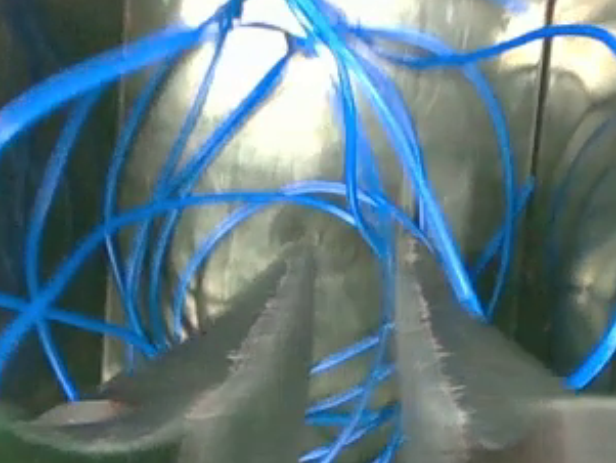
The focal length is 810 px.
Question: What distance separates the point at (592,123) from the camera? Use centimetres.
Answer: 15 cm.

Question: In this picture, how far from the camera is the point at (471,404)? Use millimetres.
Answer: 76 mm.

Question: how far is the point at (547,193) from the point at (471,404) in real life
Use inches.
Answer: 4 in.

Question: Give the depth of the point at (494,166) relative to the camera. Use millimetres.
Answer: 190 mm.

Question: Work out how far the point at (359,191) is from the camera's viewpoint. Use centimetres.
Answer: 19 cm.

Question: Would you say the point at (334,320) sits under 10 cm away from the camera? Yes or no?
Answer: No.

